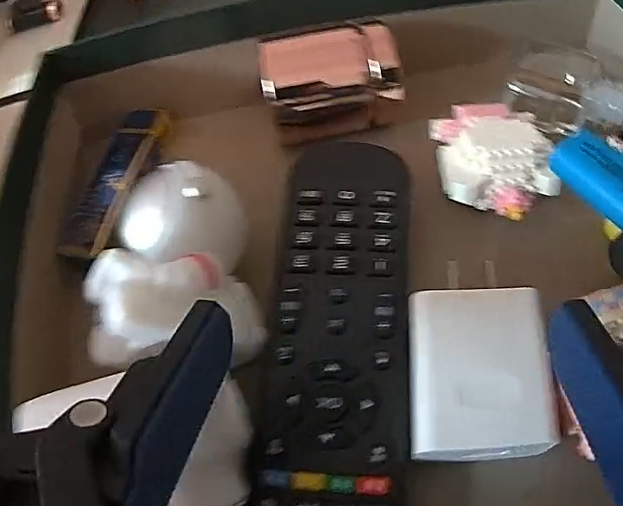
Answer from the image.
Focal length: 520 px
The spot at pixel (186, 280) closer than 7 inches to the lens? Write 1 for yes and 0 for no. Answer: 1
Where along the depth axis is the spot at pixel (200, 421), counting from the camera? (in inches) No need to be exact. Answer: 4
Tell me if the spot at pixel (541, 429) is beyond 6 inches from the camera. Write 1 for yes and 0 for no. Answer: 0
